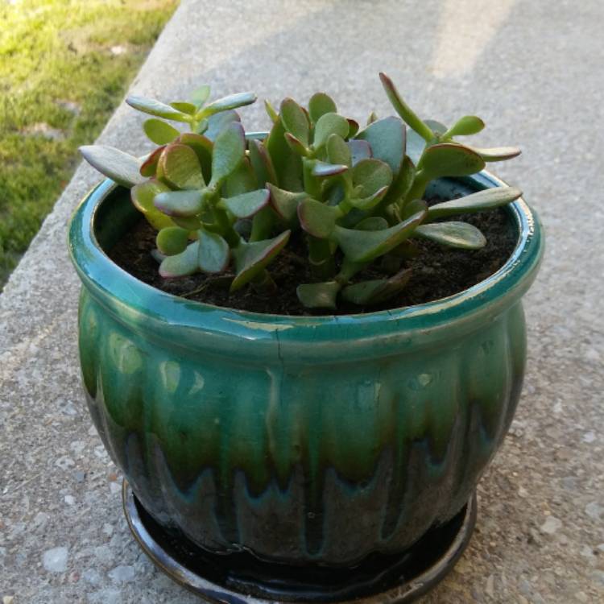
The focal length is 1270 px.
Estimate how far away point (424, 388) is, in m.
0.447
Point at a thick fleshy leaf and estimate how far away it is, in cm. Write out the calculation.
Position in the image: (374, 239)
Endpoints: (341, 249), (424, 217)
Apparent size = sqrt((424 - 341)^2 + (249 - 217)^2) = 89 px
Actual size ≈ 3.2 cm
Distance from the camera = focal length * actual size / apparent size = 1270 * 3.2 / 89 = 45.7 cm
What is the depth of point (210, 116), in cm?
50.6
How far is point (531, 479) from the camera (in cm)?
61.3
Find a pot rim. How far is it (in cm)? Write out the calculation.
Position in the image: (300, 328)
Endpoints: (94, 296), (526, 290)
Apparent size = sqrt((526 - 94)^2 + (296 - 290)^2) = 432 px
Actual size ≈ 15.0 cm
Distance from the camera = focal length * actual size / apparent size = 1270 * 15.0 / 432 = 44.1 cm
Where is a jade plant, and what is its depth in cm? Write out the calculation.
Position in the image: (300, 192)
Endpoints: (84, 157), (513, 199)
Apparent size = sqrt((513 - 84)^2 + (199 - 157)^2) = 431 px
Actual size ≈ 15.8 cm
Distance from the camera = focal length * actual size / apparent size = 1270 * 15.8 / 431 = 46.6 cm
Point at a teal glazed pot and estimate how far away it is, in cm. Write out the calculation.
Position in the image: (298, 401)
Endpoints: (85, 388), (514, 411)
Apparent size = sqrt((514 - 85)^2 + (411 - 388)^2) = 430 px
Actual size ≈ 15.4 cm
Distance from the camera = focal length * actual size / apparent size = 1270 * 15.4 / 430 = 45.5 cm
